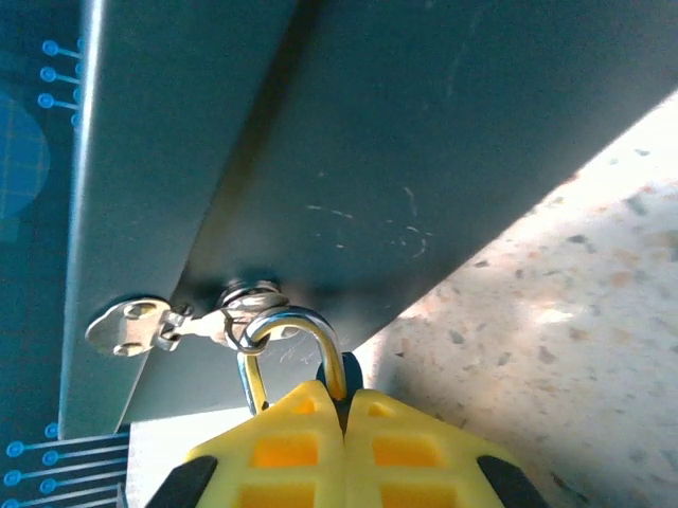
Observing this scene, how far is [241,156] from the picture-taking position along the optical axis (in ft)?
0.17

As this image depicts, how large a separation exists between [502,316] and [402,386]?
0.04m

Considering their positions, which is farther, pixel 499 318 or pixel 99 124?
pixel 499 318

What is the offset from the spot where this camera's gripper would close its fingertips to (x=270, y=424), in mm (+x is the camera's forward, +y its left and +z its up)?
(-19, 14, 5)

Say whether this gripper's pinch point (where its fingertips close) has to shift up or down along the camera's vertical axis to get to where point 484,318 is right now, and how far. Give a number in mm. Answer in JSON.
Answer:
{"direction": "up", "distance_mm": 22}

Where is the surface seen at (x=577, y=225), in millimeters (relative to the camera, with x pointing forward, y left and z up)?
(73, -42, 6)

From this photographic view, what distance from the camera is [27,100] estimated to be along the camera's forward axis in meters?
0.55

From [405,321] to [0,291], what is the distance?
0.63 m

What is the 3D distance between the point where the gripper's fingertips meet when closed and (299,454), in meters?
0.02

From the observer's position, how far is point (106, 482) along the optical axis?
59.0cm

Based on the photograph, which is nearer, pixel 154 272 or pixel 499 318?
pixel 154 272

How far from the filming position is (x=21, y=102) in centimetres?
55.0

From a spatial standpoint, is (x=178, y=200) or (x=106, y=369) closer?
(x=178, y=200)

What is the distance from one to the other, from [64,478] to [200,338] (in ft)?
2.15

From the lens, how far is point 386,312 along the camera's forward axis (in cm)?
10.7

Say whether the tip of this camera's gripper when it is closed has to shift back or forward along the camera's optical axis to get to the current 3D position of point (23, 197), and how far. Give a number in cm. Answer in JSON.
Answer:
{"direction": "forward", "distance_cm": 45.6}

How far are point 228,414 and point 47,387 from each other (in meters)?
0.49

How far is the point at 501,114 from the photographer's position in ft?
0.19

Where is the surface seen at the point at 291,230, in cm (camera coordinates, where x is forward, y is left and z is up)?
(6.7, 0.8, 0.5)

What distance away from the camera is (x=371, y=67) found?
1.84 inches

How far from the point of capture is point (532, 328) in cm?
7.8

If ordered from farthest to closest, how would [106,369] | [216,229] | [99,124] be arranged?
[106,369] > [216,229] > [99,124]

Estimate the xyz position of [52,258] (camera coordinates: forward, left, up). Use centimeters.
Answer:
(56.4, 39.6, -0.1)

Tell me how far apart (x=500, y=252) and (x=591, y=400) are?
3.2 cm

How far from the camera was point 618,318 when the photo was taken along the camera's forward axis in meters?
0.07

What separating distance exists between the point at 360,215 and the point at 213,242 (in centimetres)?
2.4

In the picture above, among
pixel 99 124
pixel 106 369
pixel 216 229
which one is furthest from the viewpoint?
pixel 106 369
